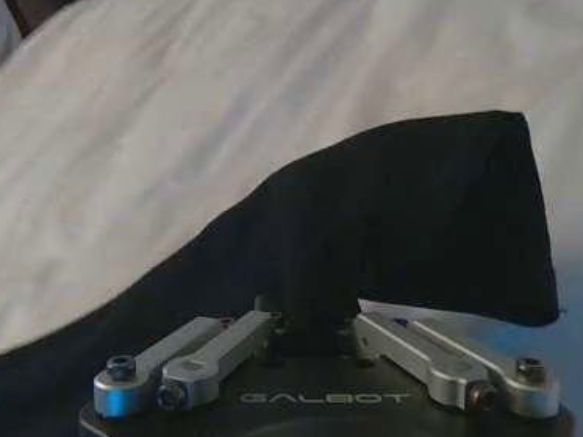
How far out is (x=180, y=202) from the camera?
49.0 centimetres

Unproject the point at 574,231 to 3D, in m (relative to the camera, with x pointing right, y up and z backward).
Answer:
(0.127, -0.006, -0.279)

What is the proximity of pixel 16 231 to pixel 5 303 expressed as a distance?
11.3cm

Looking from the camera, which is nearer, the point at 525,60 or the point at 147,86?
the point at 525,60

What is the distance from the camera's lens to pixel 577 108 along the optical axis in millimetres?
326

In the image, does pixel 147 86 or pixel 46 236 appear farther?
pixel 147 86

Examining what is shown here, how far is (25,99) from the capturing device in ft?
3.375

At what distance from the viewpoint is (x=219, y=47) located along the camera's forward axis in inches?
28.30

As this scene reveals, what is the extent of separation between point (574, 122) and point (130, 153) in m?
0.413

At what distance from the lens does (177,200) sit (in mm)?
491

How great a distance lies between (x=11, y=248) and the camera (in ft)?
1.825

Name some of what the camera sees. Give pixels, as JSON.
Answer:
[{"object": "dark cloth", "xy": [408, 216]}]

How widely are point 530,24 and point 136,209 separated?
0.338 meters

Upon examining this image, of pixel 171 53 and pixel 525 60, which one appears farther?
pixel 171 53

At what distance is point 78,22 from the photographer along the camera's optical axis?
53.69 inches

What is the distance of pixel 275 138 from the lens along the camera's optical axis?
19.74 inches

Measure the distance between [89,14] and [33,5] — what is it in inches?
70.72

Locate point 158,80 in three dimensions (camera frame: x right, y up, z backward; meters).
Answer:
(-0.164, 0.171, -0.741)
